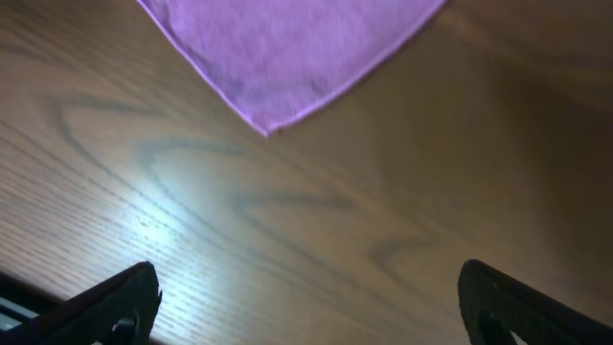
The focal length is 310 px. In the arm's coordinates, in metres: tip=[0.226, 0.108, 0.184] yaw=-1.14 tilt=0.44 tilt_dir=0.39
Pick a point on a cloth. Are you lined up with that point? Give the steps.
Cloth: pixel (280, 53)
Going straight down, the gripper lands at: (301, 211)
Error right in the picture ≈ -0.020 m
Error up in the picture ≈ 0.143 m
Picture right, in the arm's axes = (cos(yaw), sin(yaw)) = (cos(-1.14), sin(-1.14)) = (0.418, -0.909)
Picture up, in the arm's axes = (-sin(yaw), cos(yaw)) = (0.909, 0.418)
Move = error right × picture right + error up × picture up = -0.020 × (0.418, -0.909) + 0.143 × (0.909, 0.418) = (0.122, 0.078) m
Goal = tip + move = (0.226, 0.108) + (0.122, 0.078) = (0.348, 0.186) m
Distance to move = √(0.122² + 0.078²) = 0.145 m
Lined up (within 0.02 m)? 0.145 ≥ 0.02, so no
